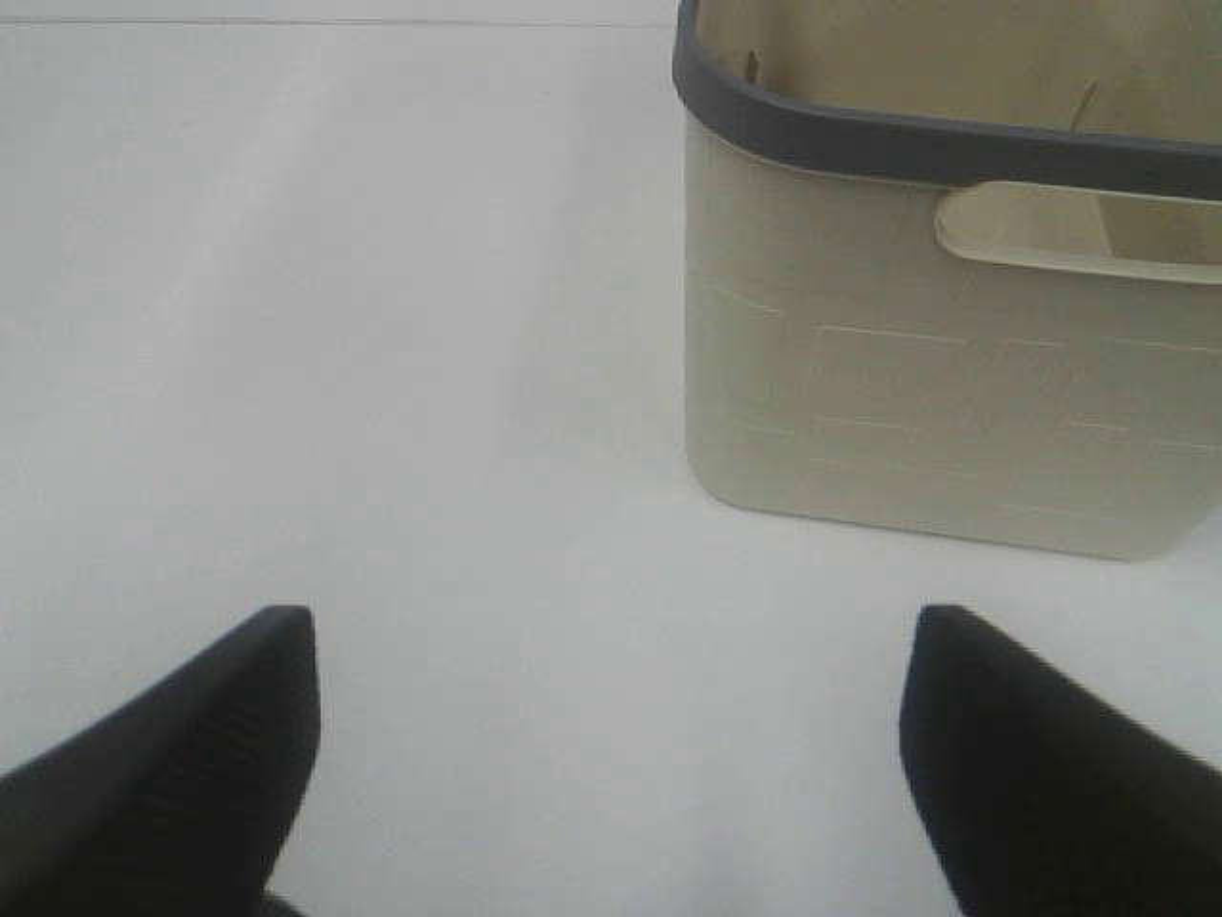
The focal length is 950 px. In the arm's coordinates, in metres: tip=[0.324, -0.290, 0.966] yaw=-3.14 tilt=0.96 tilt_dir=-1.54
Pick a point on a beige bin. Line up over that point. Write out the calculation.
Beige bin: at (957, 211)
Spot straight below the gripper: below the picture
Gap right in the picture ~ 0.100 m
Gap up in the picture ~ 0.166 m
Picture right, in the arm's axes = (cos(yaw), sin(yaw)) = (cos(-3.14), sin(-3.14)) = (-1.000, -0.002)
Picture up, in the arm's axes = (-sin(yaw), cos(yaw)) = (0.002, -1.000)
Move = gap right * picture right + gap up * picture up = 0.100 * (-1.000, -0.002) + 0.166 * (0.002, -1.000) = (-0.100, -0.166) m
Goal = tip + move = (0.324, -0.290) + (-0.100, -0.166) = (0.224, -0.456) m
Distance to move = sqrt((-0.100)**2 + (-0.166)**2) = 0.194 m
Lined up before the move (within 0.02 m)? 0.194 >= 0.02, so no
